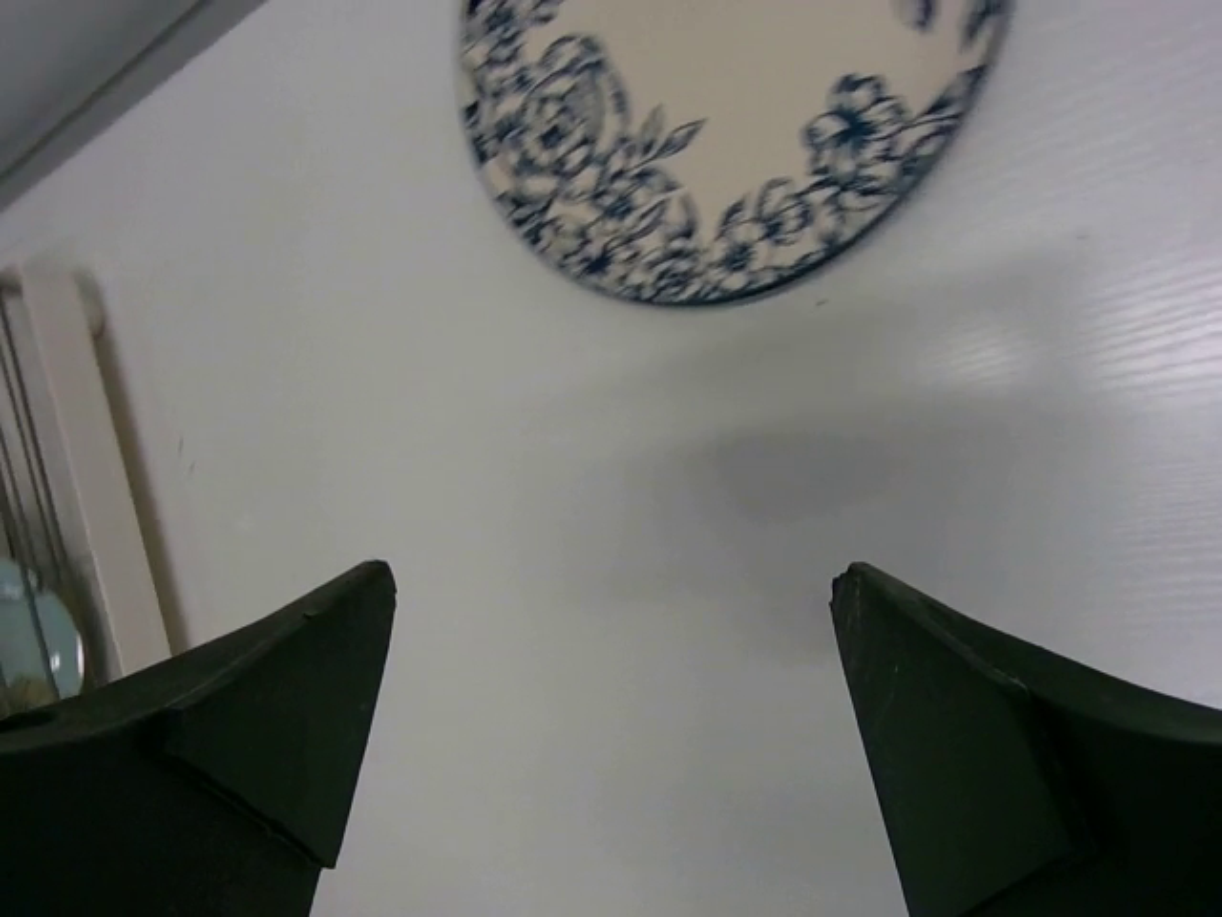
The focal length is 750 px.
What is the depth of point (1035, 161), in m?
0.245
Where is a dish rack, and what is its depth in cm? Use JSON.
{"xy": [69, 524], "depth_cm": 49.8}
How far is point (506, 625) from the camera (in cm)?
38.2
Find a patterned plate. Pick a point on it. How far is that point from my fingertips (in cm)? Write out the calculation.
Where the fingertips would meet: pixel (610, 577), depth ≈ 14.9 cm
Patterned plate: pixel (684, 151), depth ≈ 29.7 cm
Forward = object depth - fingertip depth = 29.7 - 14.9 = 14.8 cm
Right of the fingertips ≈ 2.6 cm
Down from the fingertips ≈ -14.7 cm
Straight-line distance = sqrt(forward^2 + right^2 + down^2) = sqrt(14.8^2 + 2.6^2 + (-14.7)^2) = 21.0 cm
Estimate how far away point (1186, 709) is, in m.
0.075
